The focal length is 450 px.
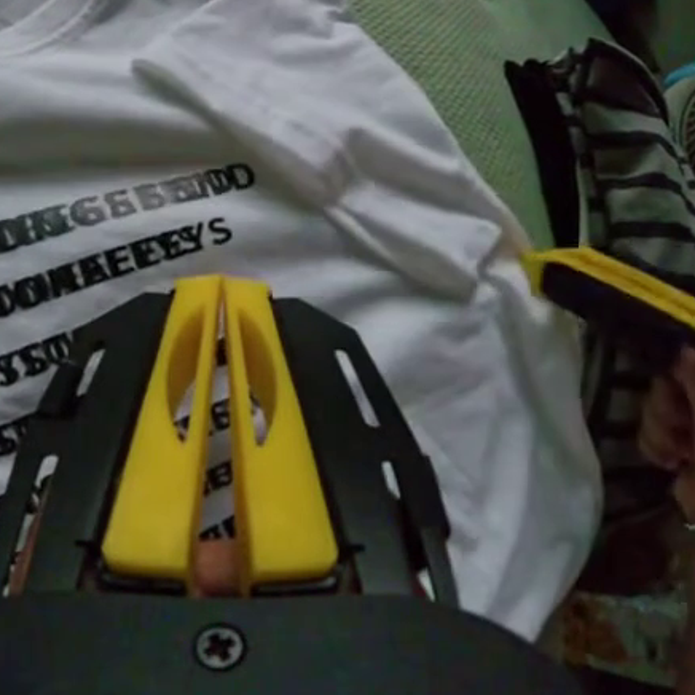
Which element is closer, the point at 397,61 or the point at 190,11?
the point at 190,11

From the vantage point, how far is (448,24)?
42.0 cm

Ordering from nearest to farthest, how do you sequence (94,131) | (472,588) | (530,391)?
(94,131) < (472,588) < (530,391)

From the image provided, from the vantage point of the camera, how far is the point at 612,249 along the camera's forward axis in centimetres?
37.0

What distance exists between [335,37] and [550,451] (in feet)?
1.226

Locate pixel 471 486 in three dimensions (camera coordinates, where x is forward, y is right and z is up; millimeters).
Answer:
(321, 93, -100)

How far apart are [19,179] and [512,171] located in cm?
41.8

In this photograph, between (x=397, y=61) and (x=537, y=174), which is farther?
(x=537, y=174)

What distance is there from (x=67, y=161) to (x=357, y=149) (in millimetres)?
190

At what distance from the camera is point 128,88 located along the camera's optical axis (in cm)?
21.1

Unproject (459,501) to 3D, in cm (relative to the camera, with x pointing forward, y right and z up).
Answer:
(31.3, 8.3, -10.8)

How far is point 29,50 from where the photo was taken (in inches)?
6.86

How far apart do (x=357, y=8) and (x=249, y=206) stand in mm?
250

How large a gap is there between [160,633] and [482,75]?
52.8cm

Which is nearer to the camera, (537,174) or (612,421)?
(612,421)

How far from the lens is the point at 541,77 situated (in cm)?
41.7

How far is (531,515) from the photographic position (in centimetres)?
35.2

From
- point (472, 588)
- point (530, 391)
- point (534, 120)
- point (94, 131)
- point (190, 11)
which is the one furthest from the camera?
point (534, 120)

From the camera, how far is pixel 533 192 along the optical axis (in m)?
0.432

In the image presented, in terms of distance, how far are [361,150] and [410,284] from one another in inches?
3.86

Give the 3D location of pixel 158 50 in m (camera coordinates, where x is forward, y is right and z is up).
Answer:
(0.223, -0.109, 0.186)

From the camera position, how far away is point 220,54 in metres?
0.247

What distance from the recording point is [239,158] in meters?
0.252
